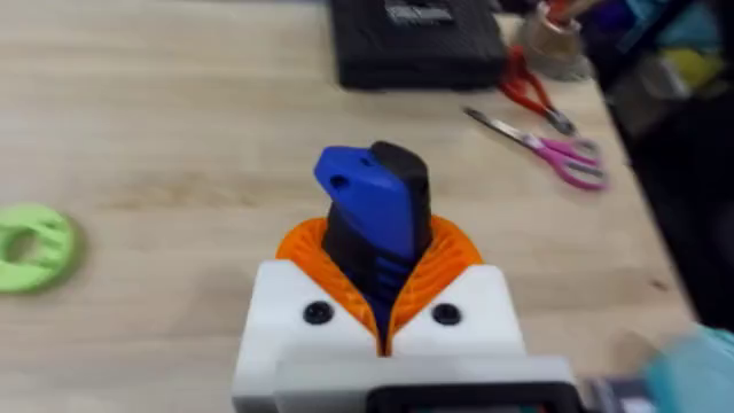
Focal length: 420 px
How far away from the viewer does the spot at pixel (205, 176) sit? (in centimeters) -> Somewhere near 49.4 centimetres.
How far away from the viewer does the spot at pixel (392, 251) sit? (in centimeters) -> Somewhere near 16.2 centimetres.
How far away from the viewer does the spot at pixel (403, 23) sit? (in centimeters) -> Somewhere near 56.5 centimetres.
